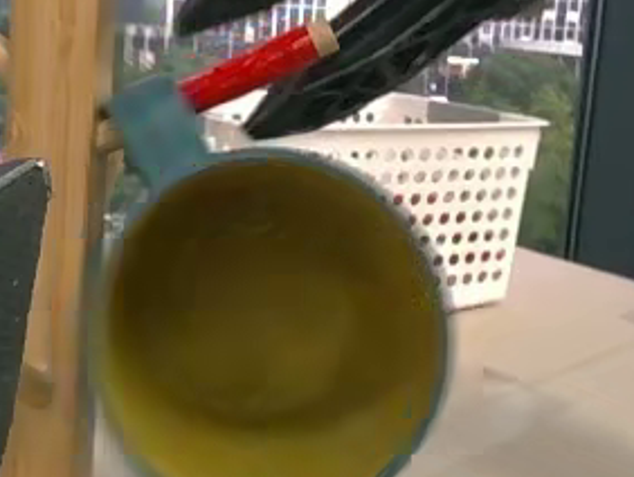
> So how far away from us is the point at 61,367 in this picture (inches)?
approx. 8.7 inches
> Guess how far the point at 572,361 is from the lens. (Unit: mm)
approx. 599 millimetres
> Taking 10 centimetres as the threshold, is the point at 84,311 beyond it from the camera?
yes
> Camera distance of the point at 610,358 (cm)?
approx. 60.8 centimetres
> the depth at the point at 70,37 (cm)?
approx. 20.5 centimetres
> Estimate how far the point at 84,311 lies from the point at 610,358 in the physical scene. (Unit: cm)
approx. 46.3 centimetres
